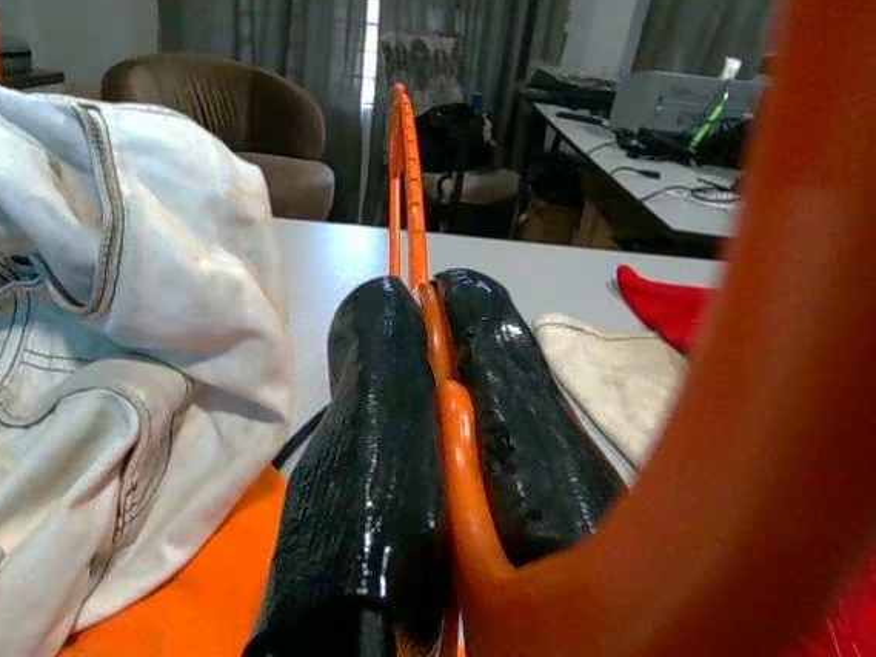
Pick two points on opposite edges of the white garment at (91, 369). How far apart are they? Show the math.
True size ≈ 19.6 cm
Edges: (91, 102), (91, 623)
Apparent size = 623 − 102 = 521 px
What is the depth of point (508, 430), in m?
0.067
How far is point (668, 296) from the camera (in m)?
0.593
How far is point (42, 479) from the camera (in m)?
0.211
